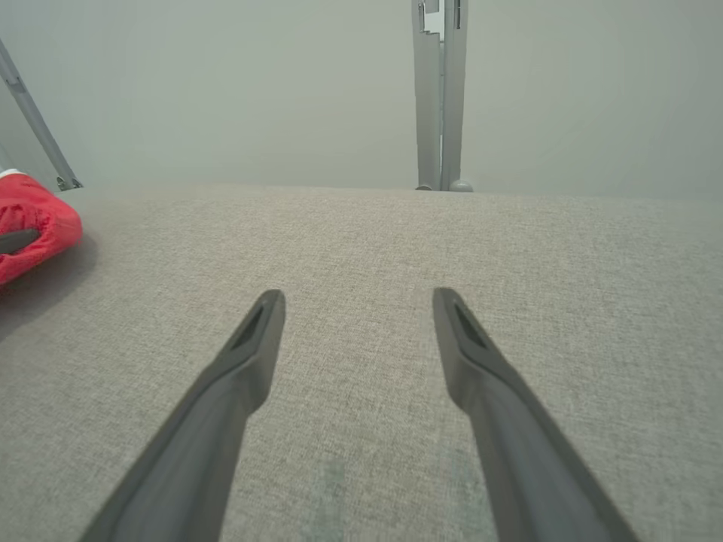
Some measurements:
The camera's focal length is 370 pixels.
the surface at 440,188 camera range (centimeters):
67.1
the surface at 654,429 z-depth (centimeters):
14.6
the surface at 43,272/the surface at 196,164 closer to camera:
surface at 43,272
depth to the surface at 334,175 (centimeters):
71.5
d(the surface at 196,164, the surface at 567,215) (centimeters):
76.8
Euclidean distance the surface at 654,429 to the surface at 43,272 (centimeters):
41.9
